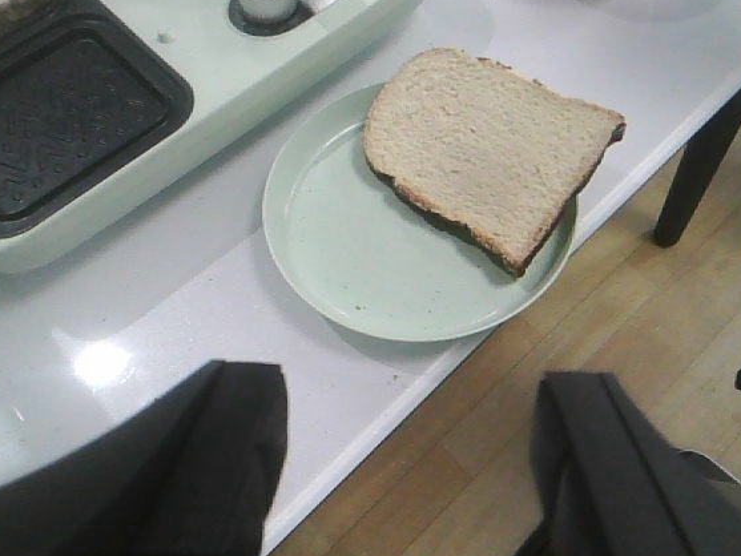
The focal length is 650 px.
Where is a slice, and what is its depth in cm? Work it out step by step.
Position in the image: (474, 141)
Opposite edges: (432, 213), (525, 78)
Span in pixels = √((525 − 432)² + (213 − 78)²) = 164 px
Actual span ≈ 10.5 cm
Distance from the camera = focal length × actual span / span in pixels = 650 × 10.5 / 164 = 41.6 cm
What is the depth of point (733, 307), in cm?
120.6
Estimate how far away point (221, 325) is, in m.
0.371
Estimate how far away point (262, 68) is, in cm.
38.5
